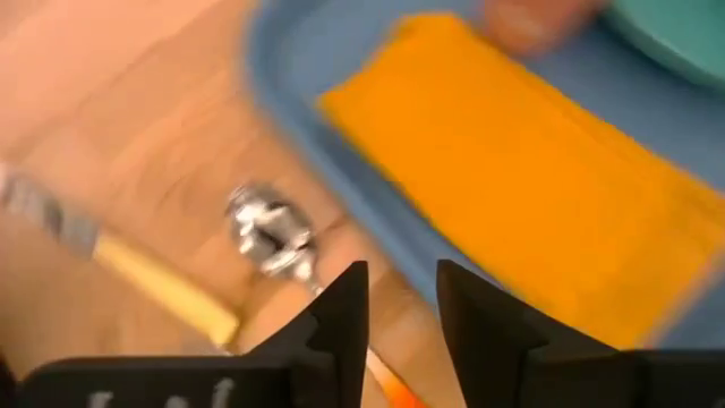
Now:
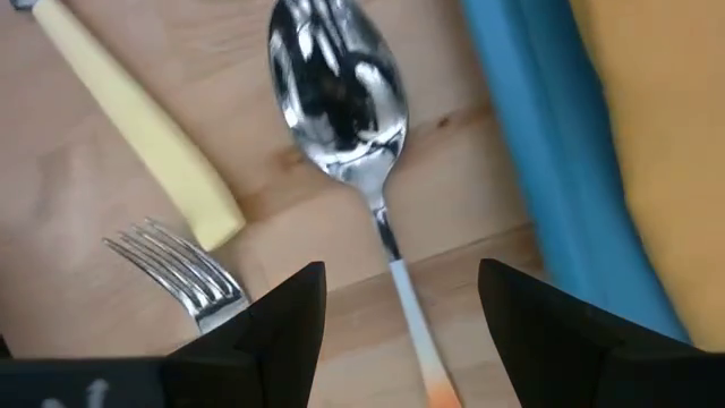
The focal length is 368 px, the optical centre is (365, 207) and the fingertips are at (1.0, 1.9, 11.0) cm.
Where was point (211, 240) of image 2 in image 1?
[223, 338]
